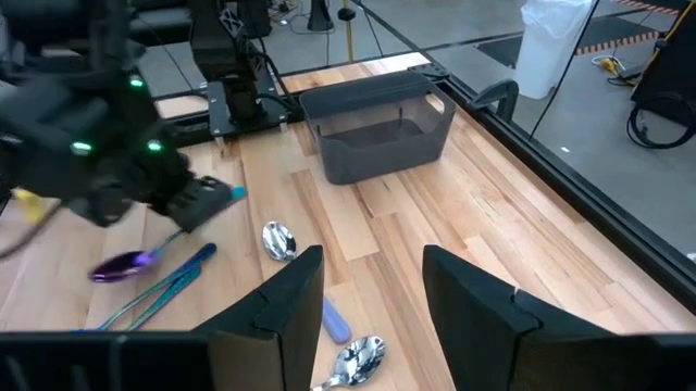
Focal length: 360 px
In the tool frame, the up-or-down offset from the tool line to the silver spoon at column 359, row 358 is 18.3cm down.
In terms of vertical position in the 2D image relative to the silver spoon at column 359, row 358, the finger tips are further up.
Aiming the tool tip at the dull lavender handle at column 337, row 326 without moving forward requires 1.9cm left and 18.0cm down.
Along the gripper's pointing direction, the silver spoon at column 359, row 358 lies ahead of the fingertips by 14.1cm.
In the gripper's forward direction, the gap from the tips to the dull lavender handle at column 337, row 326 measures 17.9cm.
